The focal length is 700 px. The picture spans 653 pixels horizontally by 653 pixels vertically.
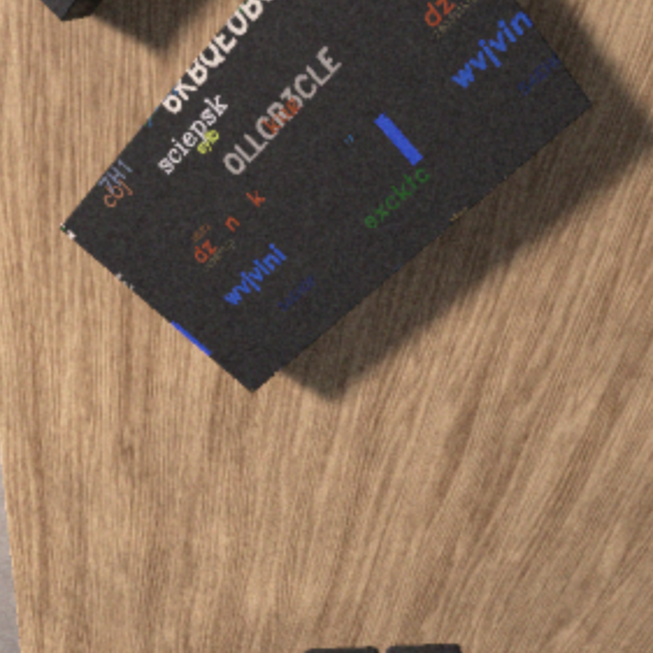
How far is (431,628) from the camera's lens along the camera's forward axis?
0.522 metres

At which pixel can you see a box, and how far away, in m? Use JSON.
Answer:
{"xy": [328, 126], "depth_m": 0.329}

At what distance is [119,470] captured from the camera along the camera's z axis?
0.492 metres

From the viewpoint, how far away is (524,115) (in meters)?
0.312

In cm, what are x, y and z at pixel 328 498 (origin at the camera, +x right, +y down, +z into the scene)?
(0.2, 11.9, 47.6)

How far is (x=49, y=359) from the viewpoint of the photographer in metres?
0.457

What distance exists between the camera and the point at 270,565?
515 mm

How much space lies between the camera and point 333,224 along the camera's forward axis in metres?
0.350

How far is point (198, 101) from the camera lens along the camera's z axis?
334mm

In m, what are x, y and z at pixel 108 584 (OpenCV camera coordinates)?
(-0.172, 0.204, 0.551)

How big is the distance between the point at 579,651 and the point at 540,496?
0.538 ft

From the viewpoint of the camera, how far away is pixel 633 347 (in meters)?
0.389
